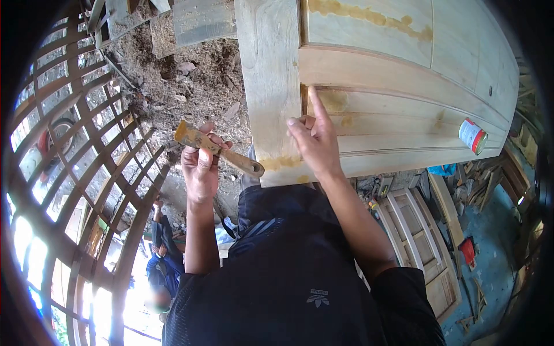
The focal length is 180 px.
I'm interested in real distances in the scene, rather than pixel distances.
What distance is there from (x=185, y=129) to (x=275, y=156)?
22.1cm

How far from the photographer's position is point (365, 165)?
1.493 feet

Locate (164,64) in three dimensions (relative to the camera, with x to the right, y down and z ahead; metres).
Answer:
(-0.526, -0.522, 0.555)

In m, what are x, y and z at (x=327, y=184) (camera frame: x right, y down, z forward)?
(0.083, 0.010, 0.302)

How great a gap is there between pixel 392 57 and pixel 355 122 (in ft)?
0.621

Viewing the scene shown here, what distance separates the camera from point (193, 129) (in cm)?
24.3

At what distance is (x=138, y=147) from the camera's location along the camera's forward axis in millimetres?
796

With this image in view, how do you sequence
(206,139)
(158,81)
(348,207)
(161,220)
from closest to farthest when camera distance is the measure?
(206,139)
(348,207)
(158,81)
(161,220)

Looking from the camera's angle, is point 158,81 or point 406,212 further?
point 406,212

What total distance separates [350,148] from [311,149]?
0.644ft

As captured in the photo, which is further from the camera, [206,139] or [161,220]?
[161,220]

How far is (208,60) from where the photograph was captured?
0.620 meters

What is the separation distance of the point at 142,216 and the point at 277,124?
107.8 cm

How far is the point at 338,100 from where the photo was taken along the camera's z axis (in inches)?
12.94

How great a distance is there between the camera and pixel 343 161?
44.1cm

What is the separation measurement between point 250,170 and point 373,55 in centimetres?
34.2

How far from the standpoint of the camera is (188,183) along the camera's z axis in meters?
0.284

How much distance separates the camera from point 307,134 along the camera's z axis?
10.90 inches

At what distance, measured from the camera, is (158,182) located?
1026 millimetres

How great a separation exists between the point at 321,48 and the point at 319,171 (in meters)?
0.230

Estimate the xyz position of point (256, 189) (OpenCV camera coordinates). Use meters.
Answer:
(-0.062, 0.028, 0.469)

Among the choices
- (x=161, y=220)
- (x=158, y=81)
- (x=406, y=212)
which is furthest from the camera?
(x=406, y=212)
